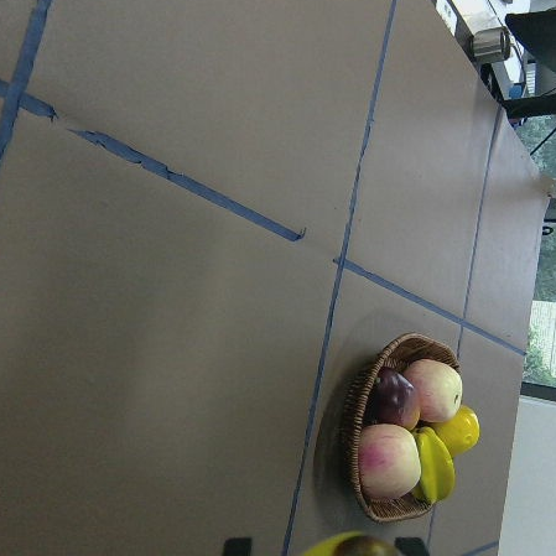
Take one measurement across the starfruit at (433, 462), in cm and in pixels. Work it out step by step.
Actual size ≈ 9.2 cm
Endpoints: (433, 503), (434, 430)
Apparent size = √((434 - 433)² + (503 - 430)²) = 73 px
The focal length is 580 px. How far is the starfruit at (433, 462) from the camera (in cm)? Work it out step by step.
Depth = focal length × actual size / apparent size = 580 × 9.2 / 73 = 73.1 cm
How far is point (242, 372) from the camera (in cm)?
53.1
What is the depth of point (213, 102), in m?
0.483
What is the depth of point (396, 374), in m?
0.669
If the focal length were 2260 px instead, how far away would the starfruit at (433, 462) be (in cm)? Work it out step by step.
Depth = focal length × actual size / apparent size = 2260 × 9.2 / 73 = 284.8 cm
